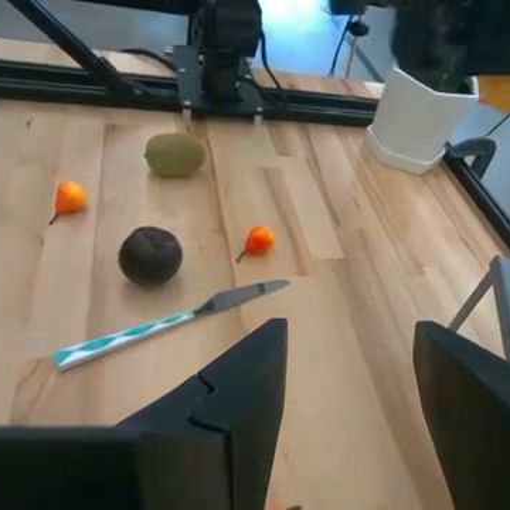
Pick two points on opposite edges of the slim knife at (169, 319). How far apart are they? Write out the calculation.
Actual size ≈ 22.1 cm
Endpoints: (54, 363), (278, 279)
Size in the image = √((278 − 54)² + (363 − 279)²) = 239 px
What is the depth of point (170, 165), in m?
0.561
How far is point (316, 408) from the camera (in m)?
0.403
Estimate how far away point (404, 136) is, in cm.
68.6
